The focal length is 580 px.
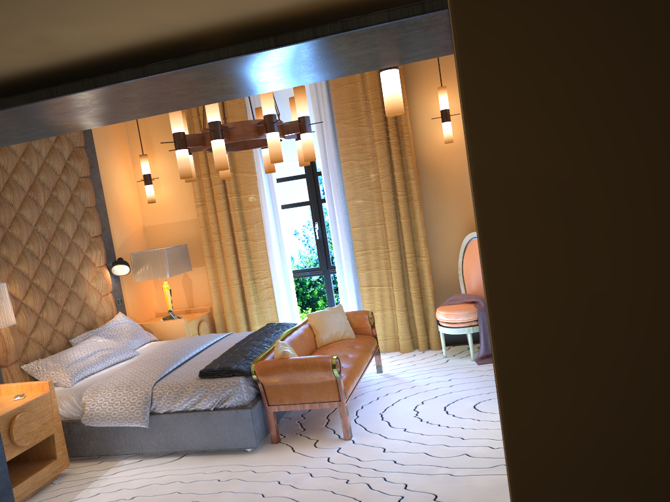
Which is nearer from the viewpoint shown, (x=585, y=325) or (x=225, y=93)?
(x=585, y=325)

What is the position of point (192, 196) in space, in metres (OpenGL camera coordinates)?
(-1.59, 0.75, -6.49)

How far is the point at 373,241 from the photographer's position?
19.5ft

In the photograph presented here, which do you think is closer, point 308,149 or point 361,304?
point 308,149

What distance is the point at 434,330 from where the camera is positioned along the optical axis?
5.85 metres

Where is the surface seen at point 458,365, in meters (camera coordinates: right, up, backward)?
(1.12, -0.93, -5.26)

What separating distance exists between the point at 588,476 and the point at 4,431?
361 cm

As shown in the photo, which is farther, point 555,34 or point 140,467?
point 140,467

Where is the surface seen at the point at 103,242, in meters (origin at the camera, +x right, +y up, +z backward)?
(-2.32, 0.20, -5.81)

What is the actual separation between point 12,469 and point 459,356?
3767 millimetres

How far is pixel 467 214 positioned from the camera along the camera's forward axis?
5841 millimetres

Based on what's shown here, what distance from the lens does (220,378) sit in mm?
4073

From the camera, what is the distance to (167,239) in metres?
6.63

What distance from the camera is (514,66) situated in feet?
3.65

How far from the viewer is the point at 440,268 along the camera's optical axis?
598 cm

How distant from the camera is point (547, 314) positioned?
45.6 inches

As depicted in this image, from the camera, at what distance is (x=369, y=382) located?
5172 millimetres

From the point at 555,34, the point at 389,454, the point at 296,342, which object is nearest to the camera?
the point at 555,34

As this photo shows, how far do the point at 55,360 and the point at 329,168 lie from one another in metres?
3.08

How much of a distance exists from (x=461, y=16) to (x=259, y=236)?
205 inches

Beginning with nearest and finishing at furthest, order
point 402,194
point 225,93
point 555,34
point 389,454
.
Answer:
point 555,34 → point 225,93 → point 389,454 → point 402,194

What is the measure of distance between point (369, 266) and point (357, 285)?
0.87ft

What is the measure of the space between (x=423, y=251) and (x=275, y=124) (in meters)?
2.46
